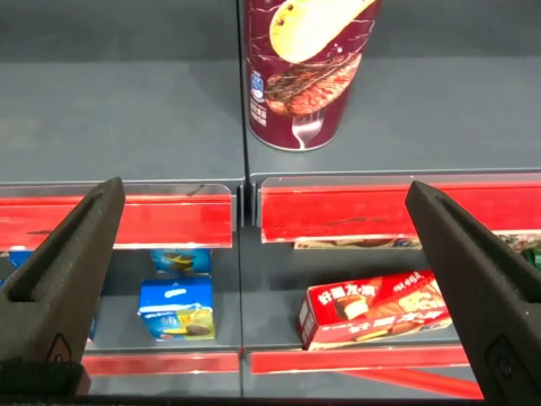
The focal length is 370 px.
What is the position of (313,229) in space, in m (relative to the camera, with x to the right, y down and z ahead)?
(0.029, 0.018, 0.257)

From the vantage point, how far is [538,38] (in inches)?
14.23

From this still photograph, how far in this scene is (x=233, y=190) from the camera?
0.243 metres

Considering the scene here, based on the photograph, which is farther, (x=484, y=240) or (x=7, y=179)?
(x=7, y=179)

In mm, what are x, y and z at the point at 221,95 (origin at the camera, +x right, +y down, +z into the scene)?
(-40, -87, 294)

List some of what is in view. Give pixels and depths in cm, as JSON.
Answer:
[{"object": "maroon can", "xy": [300, 68], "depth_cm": 21.3}]

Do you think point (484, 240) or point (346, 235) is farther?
point (346, 235)

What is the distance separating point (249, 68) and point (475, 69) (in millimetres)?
216

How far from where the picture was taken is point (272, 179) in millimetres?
245

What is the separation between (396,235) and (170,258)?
1.354 feet

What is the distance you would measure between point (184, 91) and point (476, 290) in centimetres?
26.0

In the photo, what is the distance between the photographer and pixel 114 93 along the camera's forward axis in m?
0.290

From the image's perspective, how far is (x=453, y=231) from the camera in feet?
0.333

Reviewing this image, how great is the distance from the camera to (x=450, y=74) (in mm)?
322

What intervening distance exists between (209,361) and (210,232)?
1.310ft

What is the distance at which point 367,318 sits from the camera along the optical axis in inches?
20.06

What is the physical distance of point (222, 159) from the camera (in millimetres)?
253

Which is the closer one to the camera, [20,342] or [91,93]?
[20,342]
